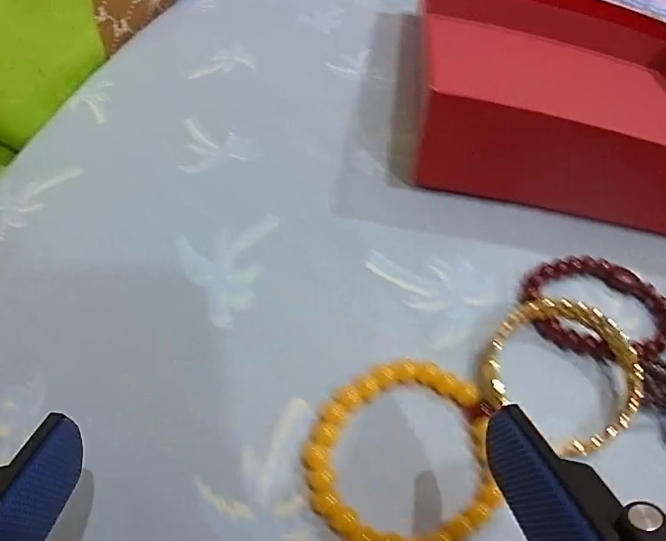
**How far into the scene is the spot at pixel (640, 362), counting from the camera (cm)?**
16.8cm

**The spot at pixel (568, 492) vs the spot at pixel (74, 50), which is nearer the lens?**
the spot at pixel (568, 492)

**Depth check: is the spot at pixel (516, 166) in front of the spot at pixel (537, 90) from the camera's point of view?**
yes

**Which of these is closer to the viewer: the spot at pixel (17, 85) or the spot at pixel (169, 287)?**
the spot at pixel (169, 287)

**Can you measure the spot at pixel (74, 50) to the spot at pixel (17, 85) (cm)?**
5.4cm

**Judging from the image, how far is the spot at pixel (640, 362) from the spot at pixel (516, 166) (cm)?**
9.6cm

